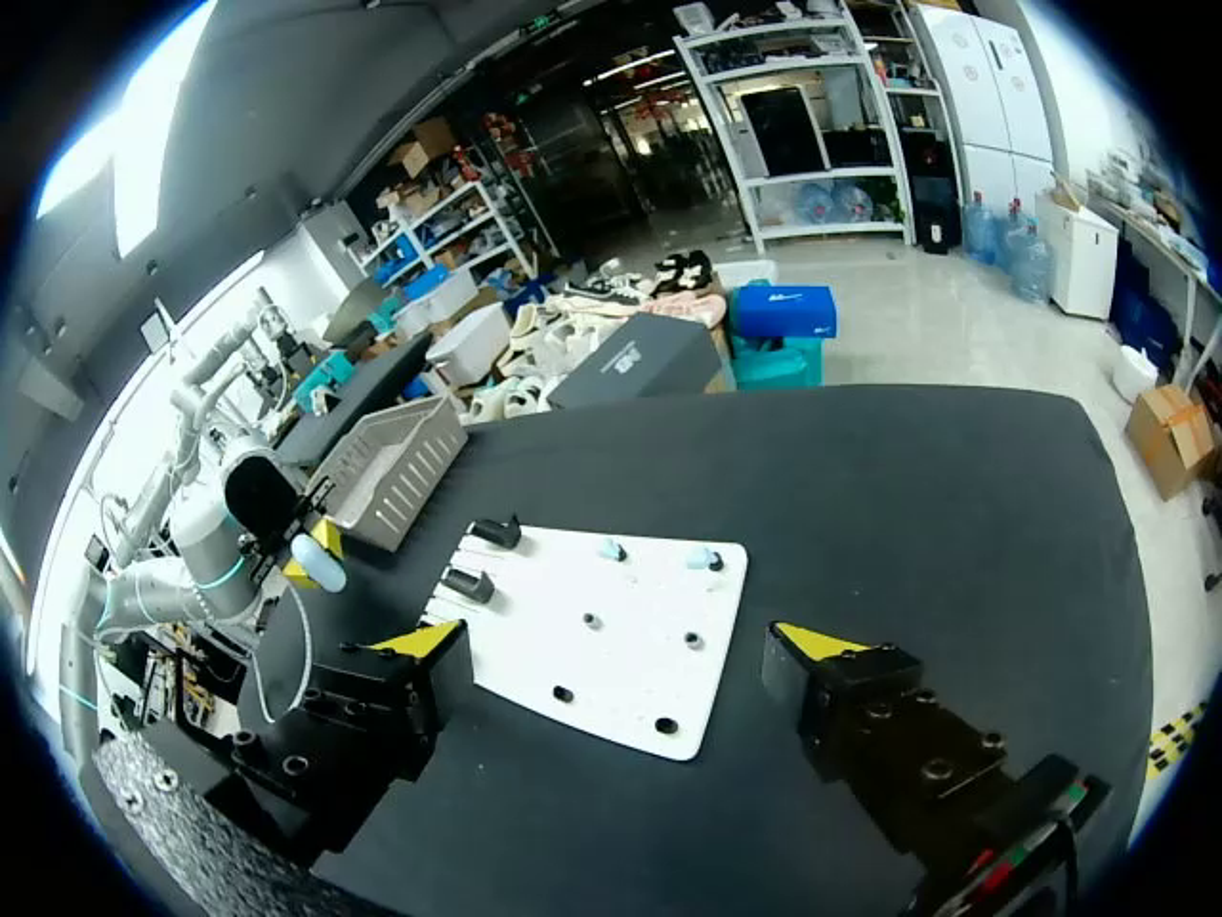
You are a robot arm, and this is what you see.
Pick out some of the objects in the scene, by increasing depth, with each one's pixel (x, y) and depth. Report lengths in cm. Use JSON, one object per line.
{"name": "white board", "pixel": [631, 652], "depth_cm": 26.3}
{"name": "black plastic part", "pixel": [480, 589], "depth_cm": 32.7}
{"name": "black plastic part", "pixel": [506, 535], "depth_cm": 36.2}
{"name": "gray plastic basket", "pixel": [382, 472], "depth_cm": 67.1}
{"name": "dark gray box", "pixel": [650, 354], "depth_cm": 78.4}
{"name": "white shoe", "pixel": [524, 398], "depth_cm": 97.0}
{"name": "white shoe", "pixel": [487, 404], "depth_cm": 102.9}
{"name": "teal plastic bin", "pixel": [799, 363], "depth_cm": 108.8}

